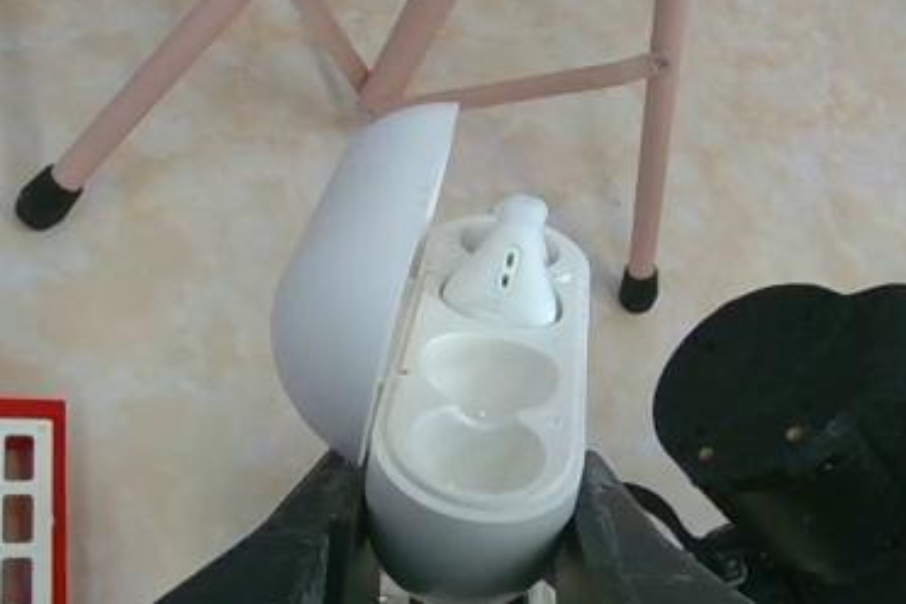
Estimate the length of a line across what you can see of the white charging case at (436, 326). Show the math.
Real size ≈ 5.2 cm
Endpoints: (343, 159), (557, 542)
Size in the image = √((557 - 343)² + (542 - 159)²) = 439 px
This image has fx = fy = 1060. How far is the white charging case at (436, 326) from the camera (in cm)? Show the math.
Depth = focal length × real size / size in the image = 1060 × 5.2 / 439 = 12.6 cm
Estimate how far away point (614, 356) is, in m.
0.55
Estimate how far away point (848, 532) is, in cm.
24.9
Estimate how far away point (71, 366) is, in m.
0.42
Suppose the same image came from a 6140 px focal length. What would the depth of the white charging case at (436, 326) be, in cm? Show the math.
Depth = focal length × real size / size in the image = 6140 × 5.2 / 439 = 72.7 cm
